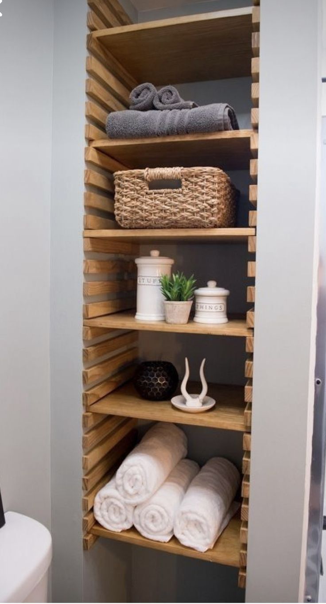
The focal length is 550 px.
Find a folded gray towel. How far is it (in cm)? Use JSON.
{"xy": [171, 122], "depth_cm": 132.0}
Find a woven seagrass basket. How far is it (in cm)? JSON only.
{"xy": [177, 203], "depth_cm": 132.7}
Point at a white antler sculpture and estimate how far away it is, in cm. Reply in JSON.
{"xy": [194, 397], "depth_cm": 149.5}
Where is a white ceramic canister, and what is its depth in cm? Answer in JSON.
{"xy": [151, 285], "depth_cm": 145.0}
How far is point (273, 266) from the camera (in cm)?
124.8
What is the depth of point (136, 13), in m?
1.688
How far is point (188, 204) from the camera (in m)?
1.318
